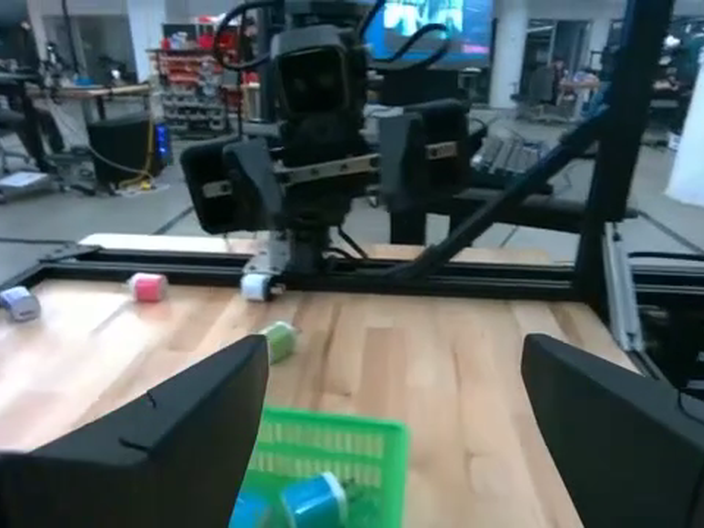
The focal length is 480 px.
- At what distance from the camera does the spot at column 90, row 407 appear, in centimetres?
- The spot at column 90, row 407 sits about 42 cm away.
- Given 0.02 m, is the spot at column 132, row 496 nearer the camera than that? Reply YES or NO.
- NO
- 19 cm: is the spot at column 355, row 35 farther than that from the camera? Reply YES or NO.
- YES
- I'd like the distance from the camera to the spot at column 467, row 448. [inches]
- Maybe 15 in.
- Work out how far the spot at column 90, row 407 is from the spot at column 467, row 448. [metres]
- Roughly 0.32 m.
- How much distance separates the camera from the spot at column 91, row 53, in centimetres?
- Looks like 478 cm.
